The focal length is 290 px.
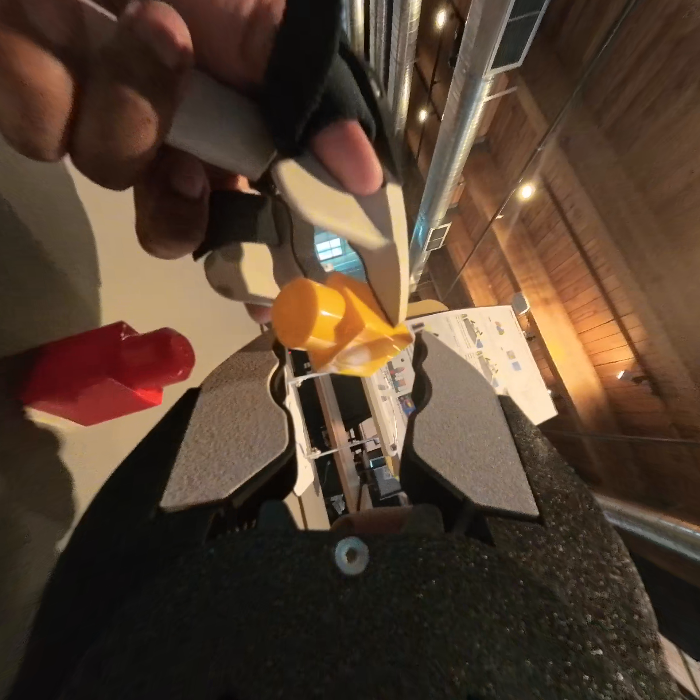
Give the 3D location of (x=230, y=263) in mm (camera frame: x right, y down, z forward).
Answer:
(-53, -38, 131)

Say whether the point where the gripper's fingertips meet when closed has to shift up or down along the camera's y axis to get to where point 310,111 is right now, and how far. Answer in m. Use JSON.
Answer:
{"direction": "up", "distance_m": 0.064}

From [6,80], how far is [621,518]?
138.06 inches

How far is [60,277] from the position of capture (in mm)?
154

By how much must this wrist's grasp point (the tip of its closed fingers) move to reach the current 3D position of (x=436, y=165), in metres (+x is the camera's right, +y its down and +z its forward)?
(1.057, -2.242, 3.439)

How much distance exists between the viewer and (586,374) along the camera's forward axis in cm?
319.3

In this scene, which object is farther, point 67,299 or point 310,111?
point 67,299

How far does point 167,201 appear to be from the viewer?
4.51 inches

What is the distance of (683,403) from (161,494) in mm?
3629

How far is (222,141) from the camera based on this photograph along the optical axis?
4.26 inches

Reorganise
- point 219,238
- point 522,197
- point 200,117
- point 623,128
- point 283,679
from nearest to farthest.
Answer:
point 283,679
point 200,117
point 219,238
point 623,128
point 522,197

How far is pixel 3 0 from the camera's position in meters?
0.066

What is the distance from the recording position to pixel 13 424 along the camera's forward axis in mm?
115

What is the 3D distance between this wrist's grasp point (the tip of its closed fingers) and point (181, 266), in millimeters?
230

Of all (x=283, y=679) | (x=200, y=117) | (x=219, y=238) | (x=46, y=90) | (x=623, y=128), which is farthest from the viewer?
(x=623, y=128)

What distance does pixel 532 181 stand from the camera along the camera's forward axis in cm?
326.7

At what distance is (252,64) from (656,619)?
11.277ft

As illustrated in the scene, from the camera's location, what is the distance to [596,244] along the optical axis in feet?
9.027

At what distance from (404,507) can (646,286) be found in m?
3.010

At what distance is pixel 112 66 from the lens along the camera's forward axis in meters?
0.079

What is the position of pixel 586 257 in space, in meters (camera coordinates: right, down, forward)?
(2.325, -0.907, 2.883)

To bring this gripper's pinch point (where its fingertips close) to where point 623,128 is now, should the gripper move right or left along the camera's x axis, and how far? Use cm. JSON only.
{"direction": "right", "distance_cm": 210.6}

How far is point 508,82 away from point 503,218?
1.352m

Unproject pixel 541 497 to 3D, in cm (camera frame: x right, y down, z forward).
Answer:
(4.0, 3.1, 6.1)

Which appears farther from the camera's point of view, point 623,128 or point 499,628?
point 623,128

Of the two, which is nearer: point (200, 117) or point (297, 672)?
point (297, 672)

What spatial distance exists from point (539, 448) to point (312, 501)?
1.651ft
